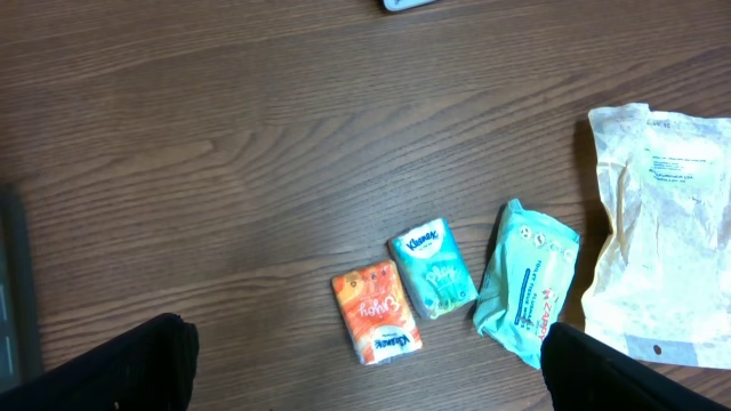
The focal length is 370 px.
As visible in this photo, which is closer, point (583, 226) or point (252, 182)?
point (252, 182)

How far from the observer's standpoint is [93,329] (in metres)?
0.298

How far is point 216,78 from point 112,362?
0.322 metres

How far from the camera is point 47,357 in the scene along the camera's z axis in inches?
11.48

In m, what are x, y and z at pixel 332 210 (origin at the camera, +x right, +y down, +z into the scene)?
(-0.031, 0.004, 0.331)

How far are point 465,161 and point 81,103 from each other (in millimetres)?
349

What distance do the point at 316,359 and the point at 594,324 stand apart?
240mm

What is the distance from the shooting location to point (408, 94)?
13.97 inches

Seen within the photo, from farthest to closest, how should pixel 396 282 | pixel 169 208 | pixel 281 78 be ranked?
pixel 281 78 → pixel 169 208 → pixel 396 282

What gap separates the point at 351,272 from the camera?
0.985ft

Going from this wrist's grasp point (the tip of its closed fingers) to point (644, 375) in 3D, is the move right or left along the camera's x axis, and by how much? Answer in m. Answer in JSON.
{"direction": "right", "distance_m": 0.051}

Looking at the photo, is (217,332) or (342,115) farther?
(342,115)

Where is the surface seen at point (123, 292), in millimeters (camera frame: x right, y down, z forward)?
(-202, 71, 304)

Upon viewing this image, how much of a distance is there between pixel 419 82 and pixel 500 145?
99mm

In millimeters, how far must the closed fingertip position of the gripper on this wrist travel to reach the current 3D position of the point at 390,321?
203

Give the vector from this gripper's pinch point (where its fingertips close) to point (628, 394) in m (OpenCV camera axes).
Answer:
(0.048, 0.000, -0.030)

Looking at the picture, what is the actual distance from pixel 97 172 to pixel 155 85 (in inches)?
3.64

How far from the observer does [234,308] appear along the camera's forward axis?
31.1 centimetres

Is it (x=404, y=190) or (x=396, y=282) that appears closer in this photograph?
(x=396, y=282)

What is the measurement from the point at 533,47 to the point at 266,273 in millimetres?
342

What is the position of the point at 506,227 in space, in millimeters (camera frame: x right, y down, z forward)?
(120, 18, 321)

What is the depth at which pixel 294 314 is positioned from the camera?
31.4cm

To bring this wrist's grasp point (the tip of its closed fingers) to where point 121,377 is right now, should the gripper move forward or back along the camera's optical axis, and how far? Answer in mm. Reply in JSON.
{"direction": "back", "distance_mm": 24}

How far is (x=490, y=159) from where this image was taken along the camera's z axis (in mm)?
352

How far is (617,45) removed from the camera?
1.264ft

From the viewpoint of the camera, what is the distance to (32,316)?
28.9cm

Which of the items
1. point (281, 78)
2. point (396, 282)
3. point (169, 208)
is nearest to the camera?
point (396, 282)
